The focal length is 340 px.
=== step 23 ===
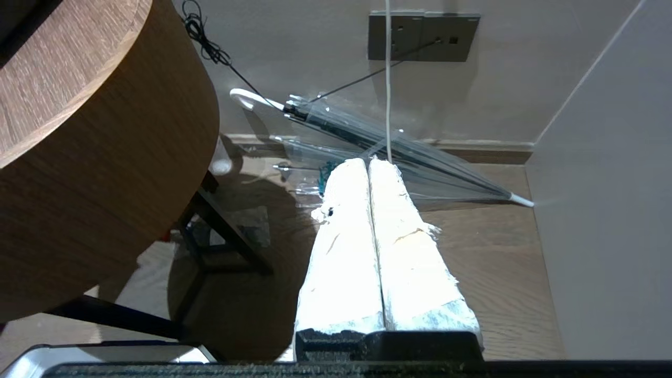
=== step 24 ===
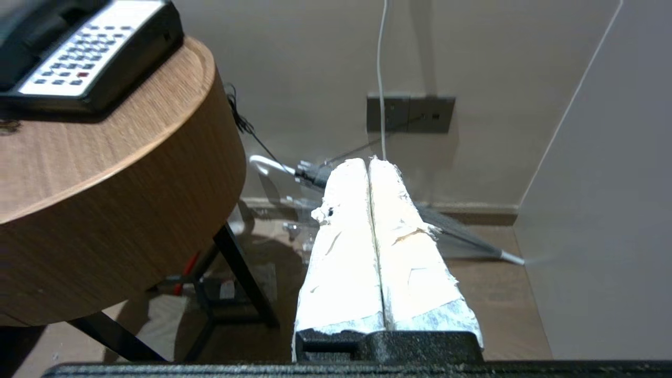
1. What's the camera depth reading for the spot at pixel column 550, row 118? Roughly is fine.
27 inches
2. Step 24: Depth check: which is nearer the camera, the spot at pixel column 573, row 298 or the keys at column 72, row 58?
The keys at column 72, row 58
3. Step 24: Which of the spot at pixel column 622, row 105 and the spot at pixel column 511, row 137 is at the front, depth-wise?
The spot at pixel column 622, row 105
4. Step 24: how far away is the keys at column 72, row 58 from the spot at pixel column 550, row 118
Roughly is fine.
32 inches
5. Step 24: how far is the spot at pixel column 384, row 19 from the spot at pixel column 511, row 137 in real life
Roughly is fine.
15 inches
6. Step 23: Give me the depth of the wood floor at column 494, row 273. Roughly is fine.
30 inches
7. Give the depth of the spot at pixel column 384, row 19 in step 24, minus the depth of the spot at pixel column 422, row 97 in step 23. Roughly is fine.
-5 inches
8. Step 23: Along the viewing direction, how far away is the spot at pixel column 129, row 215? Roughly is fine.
12 inches
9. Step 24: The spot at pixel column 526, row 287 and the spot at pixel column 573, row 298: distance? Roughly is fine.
7 inches
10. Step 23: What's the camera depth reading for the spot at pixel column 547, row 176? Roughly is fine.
30 inches
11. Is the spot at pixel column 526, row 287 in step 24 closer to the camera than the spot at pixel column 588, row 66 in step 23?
No
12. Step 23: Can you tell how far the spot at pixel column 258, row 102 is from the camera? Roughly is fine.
29 inches
